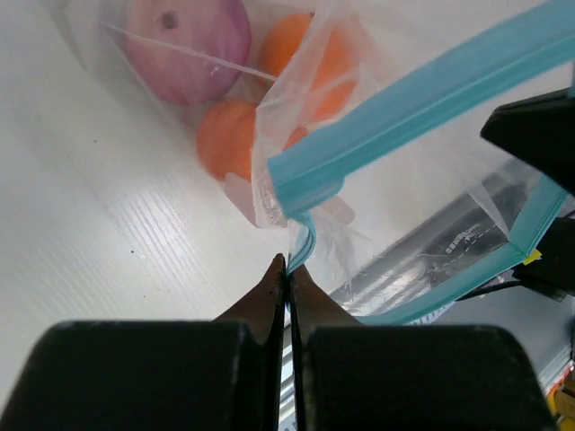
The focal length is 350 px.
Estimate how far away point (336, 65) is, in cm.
29.7
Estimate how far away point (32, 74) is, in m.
0.22
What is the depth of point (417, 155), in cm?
40.1
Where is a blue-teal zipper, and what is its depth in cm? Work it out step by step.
Position in the image: (404, 108)
Opposite edges: (409, 73), (439, 124)
Size in the image = √((439 - 409)² + (124 - 73)²) = 59 px
True size ≈ 1.8 cm
Distance = focal length × true size / size in the image = 350 × 1.8 / 59 = 10.7 cm
